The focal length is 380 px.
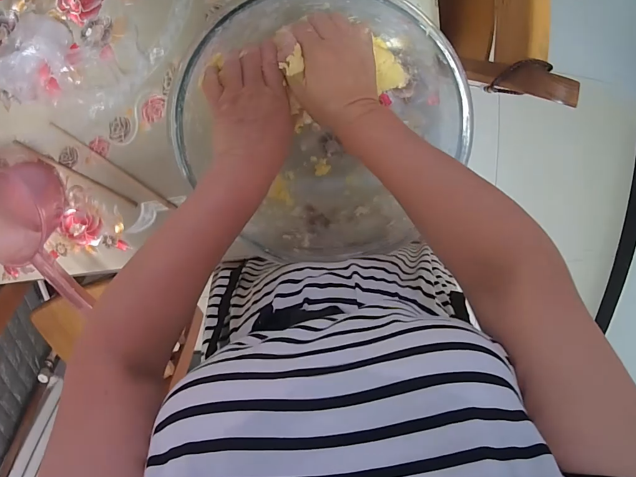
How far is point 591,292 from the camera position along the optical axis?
5.240ft

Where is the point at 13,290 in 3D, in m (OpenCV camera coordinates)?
(-0.564, 0.084, 0.541)

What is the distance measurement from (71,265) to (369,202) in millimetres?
478

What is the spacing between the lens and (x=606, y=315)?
160.1 cm

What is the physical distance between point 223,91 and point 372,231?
0.785 feet

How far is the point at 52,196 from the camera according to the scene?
1.468ft

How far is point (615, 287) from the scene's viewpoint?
1513 mm

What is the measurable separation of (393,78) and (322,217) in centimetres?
21.5

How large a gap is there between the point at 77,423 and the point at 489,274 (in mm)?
309

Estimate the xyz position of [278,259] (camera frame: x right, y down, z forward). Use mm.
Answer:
(-44, 24, 431)

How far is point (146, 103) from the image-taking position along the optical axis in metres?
0.445

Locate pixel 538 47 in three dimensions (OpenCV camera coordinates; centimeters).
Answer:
(21.7, -19.0, 29.6)

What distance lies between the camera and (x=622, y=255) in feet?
4.757

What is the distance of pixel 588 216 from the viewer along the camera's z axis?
1.416 metres

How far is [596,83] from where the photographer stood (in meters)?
1.169

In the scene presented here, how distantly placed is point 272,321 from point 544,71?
356 millimetres

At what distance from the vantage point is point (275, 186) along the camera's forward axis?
1.574 feet
